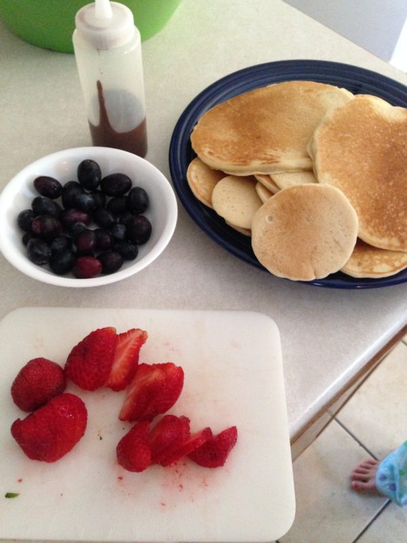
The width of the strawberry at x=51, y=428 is 30mm.
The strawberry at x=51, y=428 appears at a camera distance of 417mm.
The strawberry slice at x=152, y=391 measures 29mm across.
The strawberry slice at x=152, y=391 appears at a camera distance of 433mm.
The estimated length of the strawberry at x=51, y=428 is 42mm.
